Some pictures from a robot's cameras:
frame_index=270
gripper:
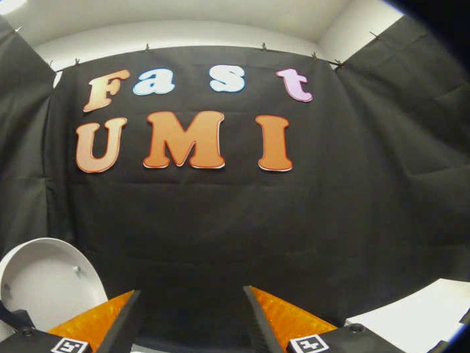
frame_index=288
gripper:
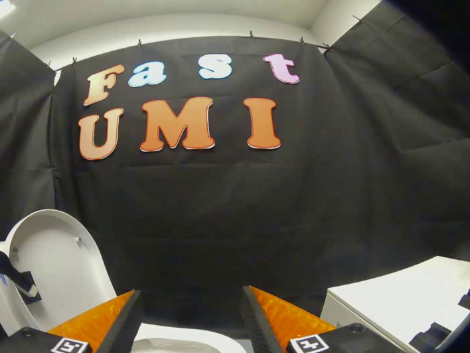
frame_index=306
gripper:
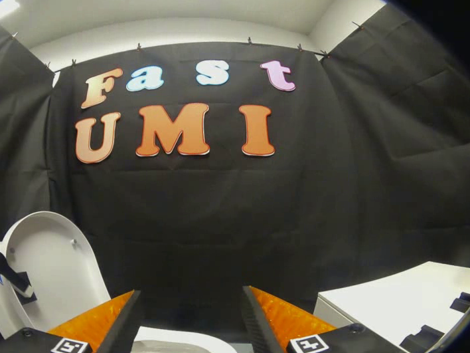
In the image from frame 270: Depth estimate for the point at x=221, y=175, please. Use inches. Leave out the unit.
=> 42.2
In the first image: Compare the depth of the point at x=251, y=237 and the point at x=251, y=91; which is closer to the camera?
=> point at x=251, y=237
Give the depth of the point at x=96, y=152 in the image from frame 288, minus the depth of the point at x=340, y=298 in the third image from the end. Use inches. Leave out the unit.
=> 10.5
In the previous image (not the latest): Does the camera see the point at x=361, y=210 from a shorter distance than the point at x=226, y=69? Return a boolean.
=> true
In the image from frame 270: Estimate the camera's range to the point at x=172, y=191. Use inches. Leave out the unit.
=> 41.4
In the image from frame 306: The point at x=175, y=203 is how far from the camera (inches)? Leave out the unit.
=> 44.1
